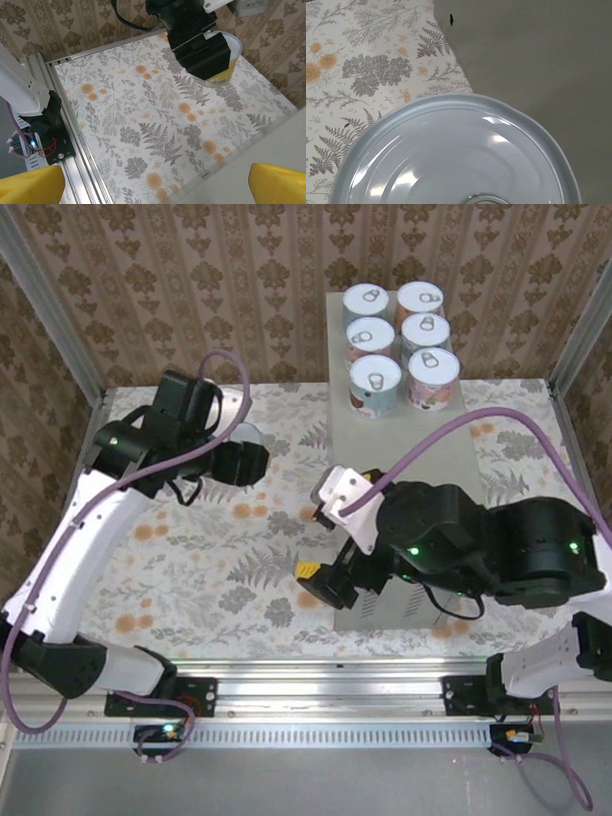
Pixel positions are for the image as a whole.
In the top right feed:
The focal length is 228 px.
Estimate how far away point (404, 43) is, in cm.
45.4
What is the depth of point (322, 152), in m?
0.391
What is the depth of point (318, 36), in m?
0.441
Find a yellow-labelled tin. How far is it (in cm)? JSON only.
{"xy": [458, 186], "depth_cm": 6.9}
